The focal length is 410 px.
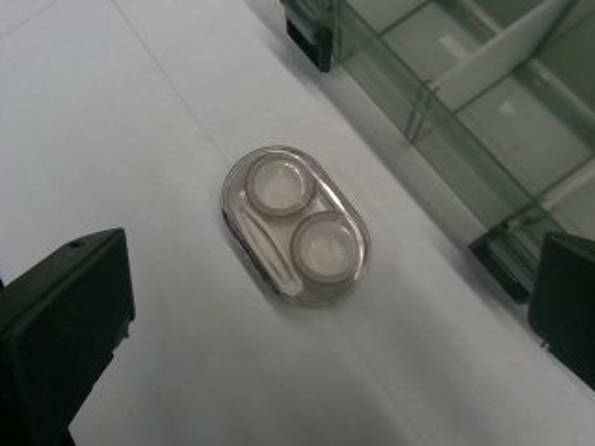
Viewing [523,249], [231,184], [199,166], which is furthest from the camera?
[199,166]

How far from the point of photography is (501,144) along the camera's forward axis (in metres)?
0.160

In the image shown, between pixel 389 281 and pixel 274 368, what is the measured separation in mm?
54

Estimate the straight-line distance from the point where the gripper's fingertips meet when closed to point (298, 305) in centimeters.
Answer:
4.6

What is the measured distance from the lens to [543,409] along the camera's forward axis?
13.8 centimetres

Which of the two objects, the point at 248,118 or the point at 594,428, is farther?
the point at 248,118

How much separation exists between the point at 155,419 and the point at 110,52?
0.165 meters

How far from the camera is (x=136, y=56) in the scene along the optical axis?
0.189 m

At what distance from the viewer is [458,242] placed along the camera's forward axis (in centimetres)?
15.4

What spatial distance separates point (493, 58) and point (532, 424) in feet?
0.411

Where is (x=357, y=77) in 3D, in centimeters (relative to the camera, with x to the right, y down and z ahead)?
(2.5, -5.9, 16.4)

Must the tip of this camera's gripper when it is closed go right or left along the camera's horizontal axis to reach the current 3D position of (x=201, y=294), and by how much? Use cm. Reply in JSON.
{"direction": "left", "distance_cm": 4.5}

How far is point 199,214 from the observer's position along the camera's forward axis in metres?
0.168

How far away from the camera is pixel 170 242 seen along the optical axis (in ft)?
0.544

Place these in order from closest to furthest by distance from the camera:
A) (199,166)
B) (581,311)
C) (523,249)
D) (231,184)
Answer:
1. (581,311)
2. (523,249)
3. (231,184)
4. (199,166)

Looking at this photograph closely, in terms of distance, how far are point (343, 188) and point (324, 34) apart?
0.193 feet

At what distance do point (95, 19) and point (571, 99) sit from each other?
0.218 meters

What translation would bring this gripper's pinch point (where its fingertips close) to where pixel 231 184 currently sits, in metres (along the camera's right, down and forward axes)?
(-0.032, -0.021, 0.038)

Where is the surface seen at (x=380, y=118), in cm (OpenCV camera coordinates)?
(3.4, -4.4, 16.9)

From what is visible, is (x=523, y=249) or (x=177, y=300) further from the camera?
(x=177, y=300)

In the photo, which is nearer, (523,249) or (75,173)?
(523,249)

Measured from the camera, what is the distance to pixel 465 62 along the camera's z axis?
12.5 centimetres

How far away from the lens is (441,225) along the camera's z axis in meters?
0.156

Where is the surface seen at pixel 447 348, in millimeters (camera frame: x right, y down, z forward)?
(54, 45, 146)

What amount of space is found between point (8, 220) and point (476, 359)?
7.90 inches

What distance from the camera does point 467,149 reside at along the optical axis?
0.403 ft

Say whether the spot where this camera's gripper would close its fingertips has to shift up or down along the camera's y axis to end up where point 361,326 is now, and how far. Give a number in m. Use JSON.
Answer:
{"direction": "down", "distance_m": 0.032}
